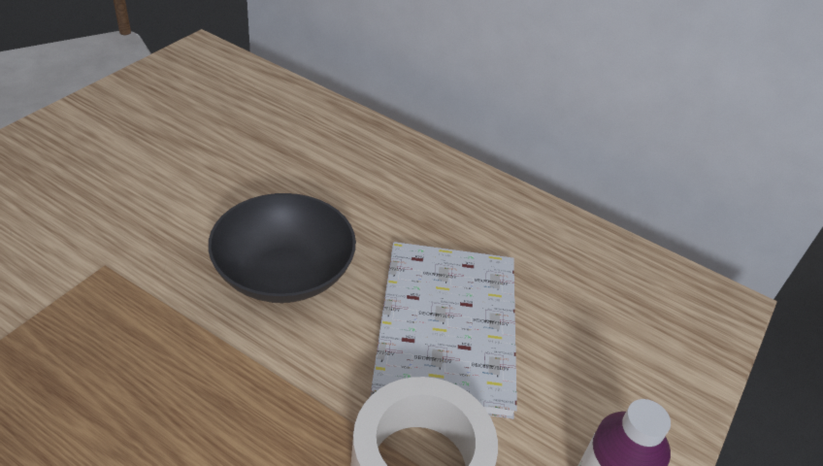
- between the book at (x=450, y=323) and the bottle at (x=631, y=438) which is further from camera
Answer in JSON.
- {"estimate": "book"}
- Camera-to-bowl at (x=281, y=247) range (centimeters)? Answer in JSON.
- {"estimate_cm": 74.7}
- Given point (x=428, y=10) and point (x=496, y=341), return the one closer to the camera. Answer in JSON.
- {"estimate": "point (x=496, y=341)"}
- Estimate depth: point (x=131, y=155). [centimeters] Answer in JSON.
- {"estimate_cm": 83.2}
